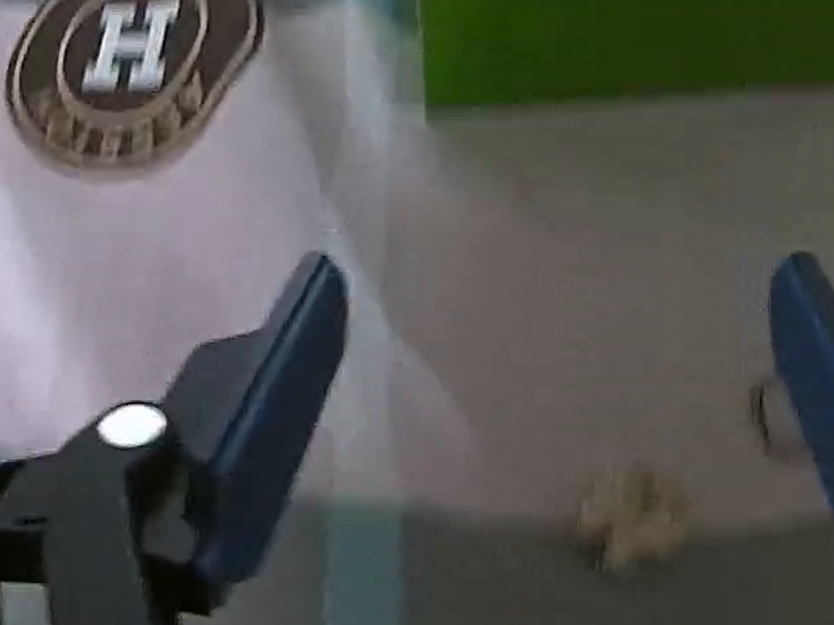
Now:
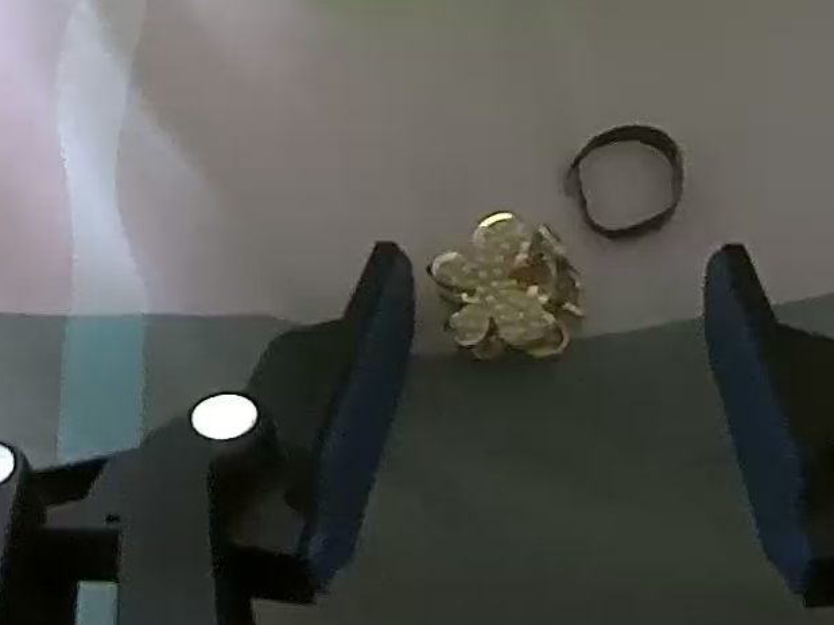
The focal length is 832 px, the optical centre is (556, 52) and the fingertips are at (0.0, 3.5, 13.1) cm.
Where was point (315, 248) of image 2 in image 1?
[547, 464]
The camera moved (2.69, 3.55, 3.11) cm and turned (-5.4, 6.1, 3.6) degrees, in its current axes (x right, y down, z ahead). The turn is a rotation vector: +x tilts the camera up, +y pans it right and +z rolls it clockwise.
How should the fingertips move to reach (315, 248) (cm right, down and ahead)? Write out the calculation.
In image 1: (547, 464)
Lens distortion: too large to triangulate
Depth ≈ 13.1 cm
Right of the camera ≈ -4.0 cm
Down from the camera ≈ 3.2 cm
From the fingertips = (right, down, depth) − fingertips = (-4.0, 3.2, 13.1) − (0.0, 3.5, 13.1) = (-4.0, -0.3, 0.0) cm
Would the fingertips close on that exact spot? maybe
